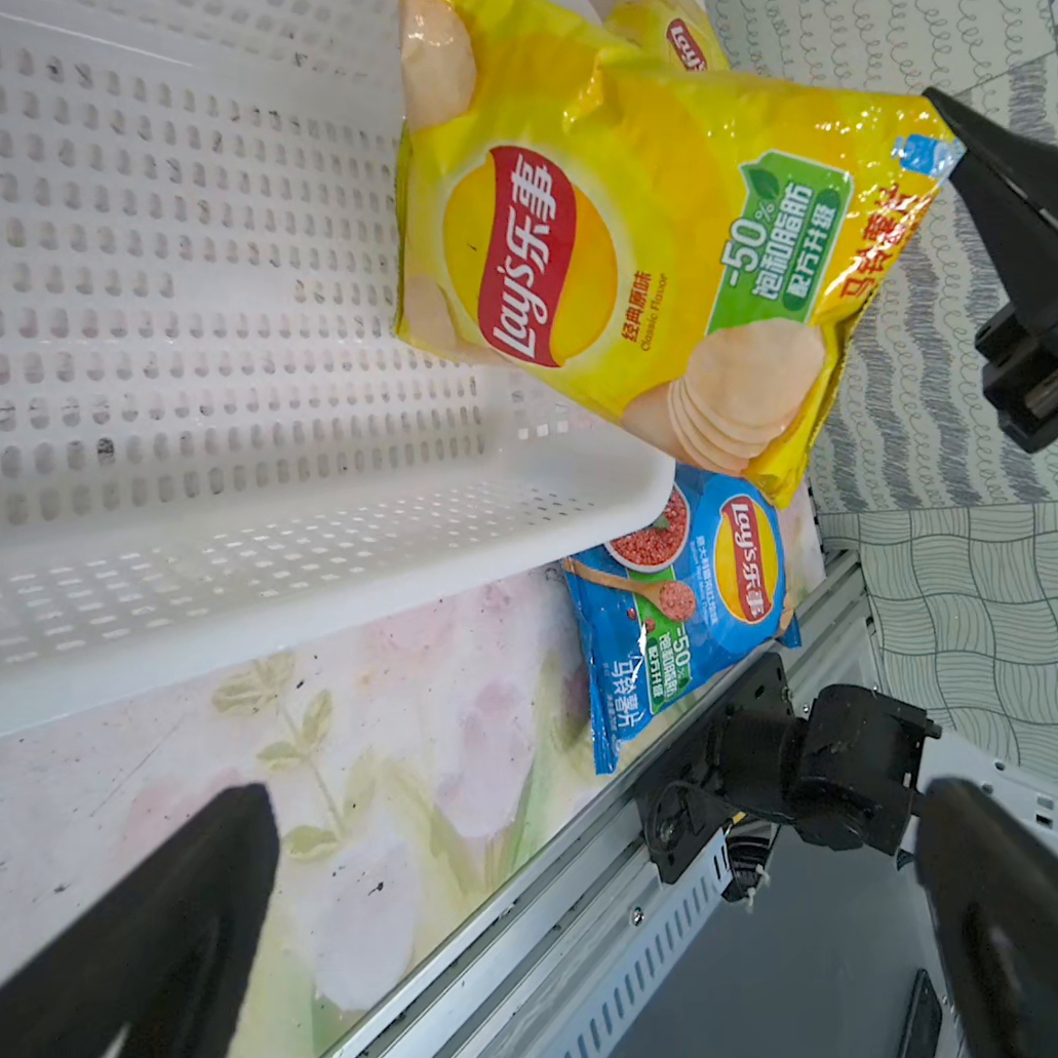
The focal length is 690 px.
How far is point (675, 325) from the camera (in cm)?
21.9
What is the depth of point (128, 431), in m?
0.274
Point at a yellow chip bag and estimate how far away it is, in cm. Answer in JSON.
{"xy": [660, 228], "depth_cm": 21.1}
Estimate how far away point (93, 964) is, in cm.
6.4
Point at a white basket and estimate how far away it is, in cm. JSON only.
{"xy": [45, 441], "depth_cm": 25.6}
